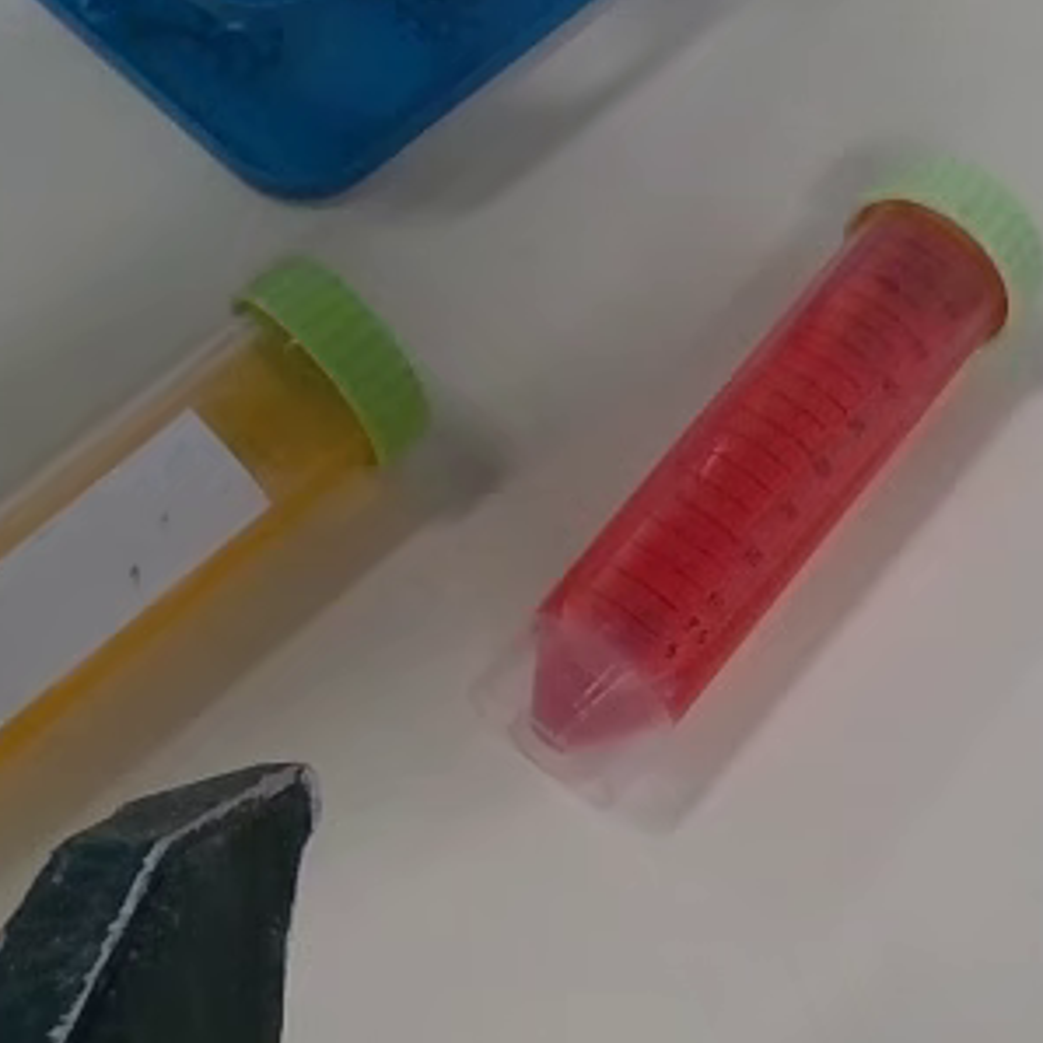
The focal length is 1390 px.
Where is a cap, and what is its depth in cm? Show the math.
Location: (299, 295)
Edge pixels: (271, 270), (419, 433)
Apparent size = sqrt((419 - 271)^2 + (433 - 270)^2) = 220 px
Real size ≈ 3.5 cm
Distance = focal length * real size / apparent size = 1390 * 3.5 / 220 = 22.1 cm
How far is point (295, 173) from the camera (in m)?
0.253
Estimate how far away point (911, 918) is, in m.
0.232
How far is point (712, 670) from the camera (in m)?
0.226
